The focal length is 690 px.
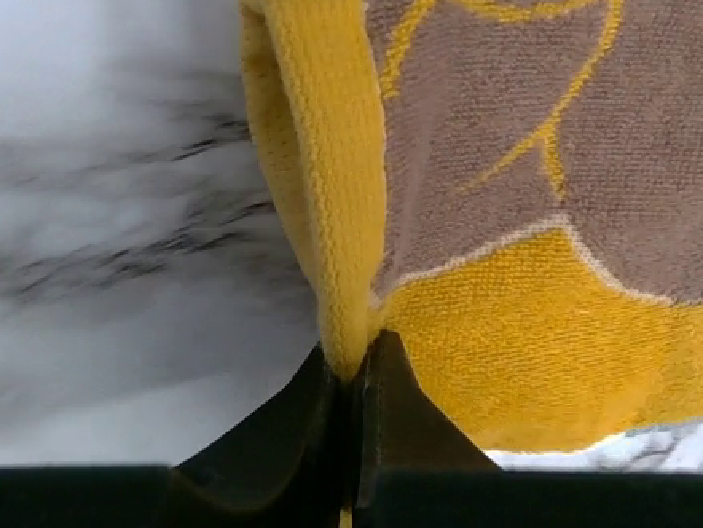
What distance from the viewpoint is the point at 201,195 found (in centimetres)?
13.2

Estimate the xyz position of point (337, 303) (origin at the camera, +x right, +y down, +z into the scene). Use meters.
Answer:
(-0.002, 0.007, 0.116)

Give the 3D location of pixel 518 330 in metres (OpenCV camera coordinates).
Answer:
(0.040, 0.016, 0.165)

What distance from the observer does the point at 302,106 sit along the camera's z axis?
0.10 m

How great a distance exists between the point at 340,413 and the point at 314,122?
4.4cm

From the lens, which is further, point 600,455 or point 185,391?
point 600,455

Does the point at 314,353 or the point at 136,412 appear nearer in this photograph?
the point at 314,353

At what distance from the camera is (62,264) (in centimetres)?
12.9

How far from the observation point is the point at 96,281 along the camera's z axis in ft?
0.44

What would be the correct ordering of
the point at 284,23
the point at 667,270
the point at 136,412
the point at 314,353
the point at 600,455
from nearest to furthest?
the point at 284,23 → the point at 314,353 → the point at 136,412 → the point at 667,270 → the point at 600,455

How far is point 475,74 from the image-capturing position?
0.13m

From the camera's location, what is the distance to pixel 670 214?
6.41 inches

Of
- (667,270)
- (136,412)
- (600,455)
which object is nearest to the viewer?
(136,412)

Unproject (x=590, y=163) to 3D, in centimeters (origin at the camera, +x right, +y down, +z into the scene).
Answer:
(5.3, -2.2, 15.0)

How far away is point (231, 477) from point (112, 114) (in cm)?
7.2

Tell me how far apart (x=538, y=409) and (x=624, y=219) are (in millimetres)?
54

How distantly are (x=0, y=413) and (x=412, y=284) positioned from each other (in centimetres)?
8.6

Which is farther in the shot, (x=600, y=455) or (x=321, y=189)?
(x=600, y=455)

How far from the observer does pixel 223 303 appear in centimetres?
14.4

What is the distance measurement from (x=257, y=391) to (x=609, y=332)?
9.0 centimetres

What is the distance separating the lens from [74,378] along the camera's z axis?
0.14m

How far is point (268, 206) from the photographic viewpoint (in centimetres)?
13.7
